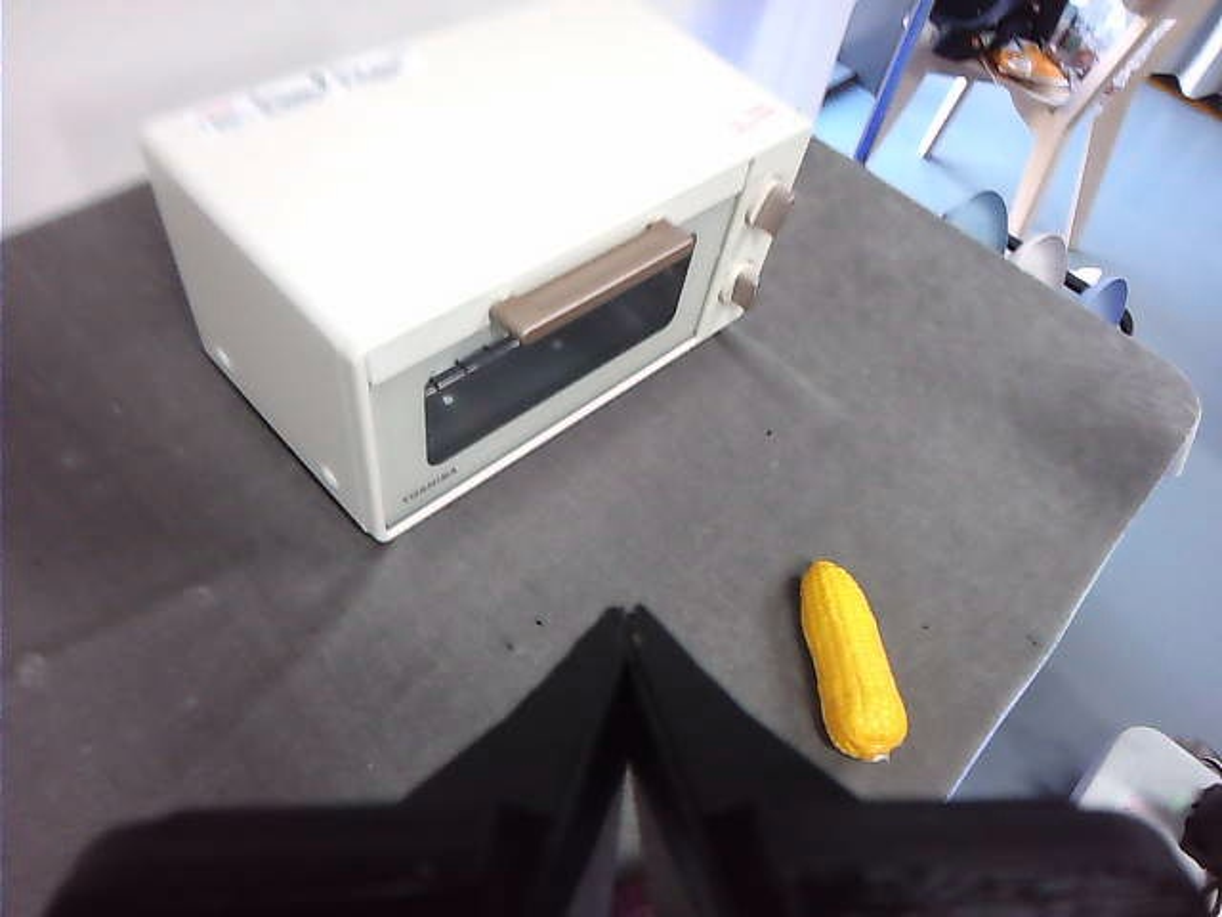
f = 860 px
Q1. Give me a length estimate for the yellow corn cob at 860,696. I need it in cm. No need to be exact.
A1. 13 cm.

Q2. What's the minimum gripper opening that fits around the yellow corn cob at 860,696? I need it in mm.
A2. 43 mm.

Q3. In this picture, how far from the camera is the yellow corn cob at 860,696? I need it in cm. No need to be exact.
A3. 52 cm.

